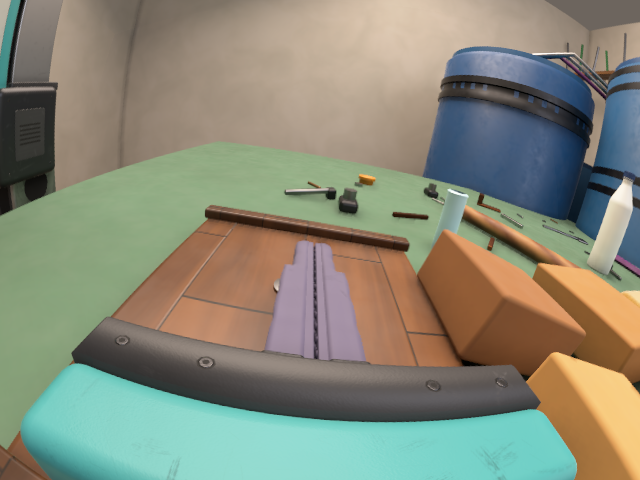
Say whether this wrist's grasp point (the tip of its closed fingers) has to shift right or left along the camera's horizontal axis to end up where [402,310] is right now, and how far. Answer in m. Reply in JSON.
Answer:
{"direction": "right", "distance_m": 0.071}

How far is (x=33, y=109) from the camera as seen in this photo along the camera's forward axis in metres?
0.33

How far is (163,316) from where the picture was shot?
0.17 m

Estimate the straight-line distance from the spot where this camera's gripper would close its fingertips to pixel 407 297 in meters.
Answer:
0.10

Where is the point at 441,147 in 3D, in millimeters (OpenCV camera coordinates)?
(644, -491, 1475)

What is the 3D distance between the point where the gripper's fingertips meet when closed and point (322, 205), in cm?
35.6

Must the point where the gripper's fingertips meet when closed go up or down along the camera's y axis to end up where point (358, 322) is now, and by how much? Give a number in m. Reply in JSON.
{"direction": "down", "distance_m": 0.045}

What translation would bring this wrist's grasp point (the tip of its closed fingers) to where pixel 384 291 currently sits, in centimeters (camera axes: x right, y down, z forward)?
(6.1, 3.1, 4.5)

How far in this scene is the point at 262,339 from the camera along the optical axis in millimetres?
173

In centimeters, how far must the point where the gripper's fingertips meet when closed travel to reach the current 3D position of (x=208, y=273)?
8.6

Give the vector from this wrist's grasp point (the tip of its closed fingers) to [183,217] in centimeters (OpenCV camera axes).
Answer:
(-18.2, -4.4, 18.0)

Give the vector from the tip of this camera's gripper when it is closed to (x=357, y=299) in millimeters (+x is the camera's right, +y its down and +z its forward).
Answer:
(35, 34, 26)

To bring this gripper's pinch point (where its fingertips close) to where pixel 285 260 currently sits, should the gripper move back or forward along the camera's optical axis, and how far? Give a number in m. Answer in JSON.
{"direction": "forward", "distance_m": 0.066}

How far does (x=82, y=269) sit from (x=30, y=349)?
0.11 metres

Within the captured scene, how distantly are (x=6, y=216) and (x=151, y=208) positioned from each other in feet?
0.80

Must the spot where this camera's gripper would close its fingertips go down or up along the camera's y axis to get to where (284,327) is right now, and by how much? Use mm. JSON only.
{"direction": "down", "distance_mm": 18}

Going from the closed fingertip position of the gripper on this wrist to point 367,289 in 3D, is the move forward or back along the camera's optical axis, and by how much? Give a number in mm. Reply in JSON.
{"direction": "forward", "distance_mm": 43}

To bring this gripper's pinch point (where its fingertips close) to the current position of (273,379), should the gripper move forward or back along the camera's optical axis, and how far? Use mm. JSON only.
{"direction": "back", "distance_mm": 142}

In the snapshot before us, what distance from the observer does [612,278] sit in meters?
0.51

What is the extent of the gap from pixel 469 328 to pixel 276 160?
0.88m
